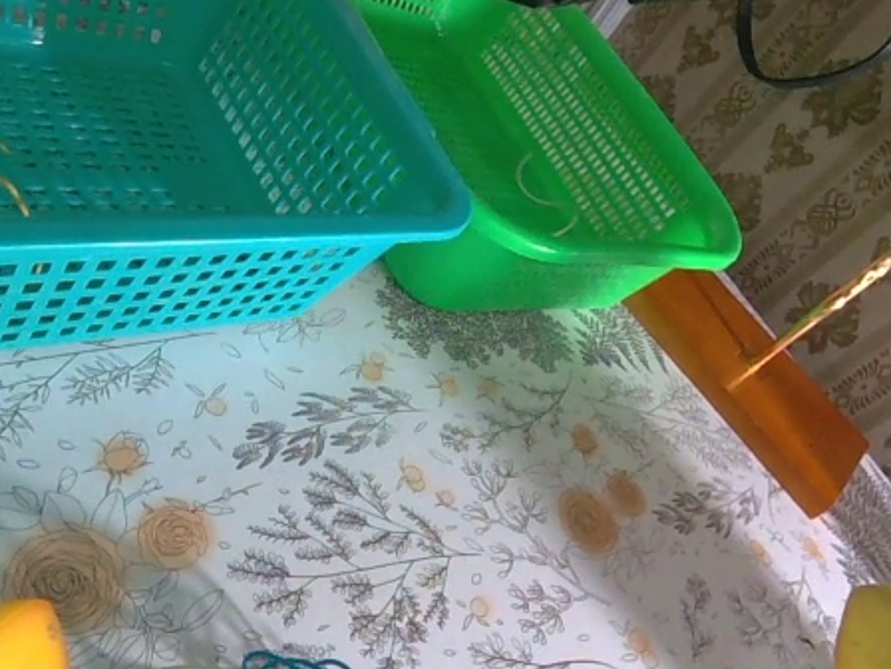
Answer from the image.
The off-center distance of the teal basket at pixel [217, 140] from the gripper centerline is 12.7 centimeters left.
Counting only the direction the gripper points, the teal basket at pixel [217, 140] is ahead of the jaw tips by 37.8 centimeters.
